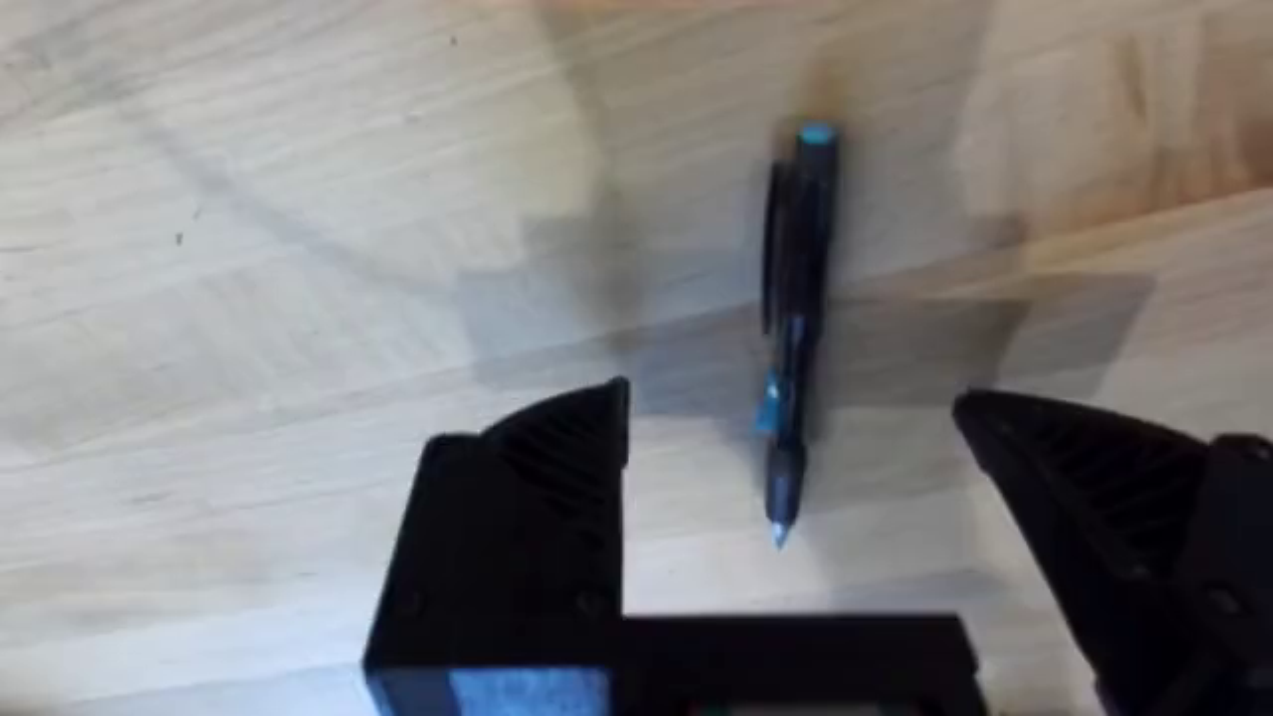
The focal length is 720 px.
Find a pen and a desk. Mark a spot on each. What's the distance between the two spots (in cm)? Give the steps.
Pen: at (794, 329), depth ≈ 19.9 cm
Desk: at (241, 239), depth ≈ 19.2 cm
Offset across the image ≈ 15.0 cm
Depth offset = 19.9 − 19.2 = 0.7 cm
Distance = √(offset across the image² + depth offset²) = √(15.0² + 0.7²) = 15.0 cm
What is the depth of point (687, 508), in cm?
24.7
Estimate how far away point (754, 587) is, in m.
0.271
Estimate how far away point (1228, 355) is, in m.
0.208
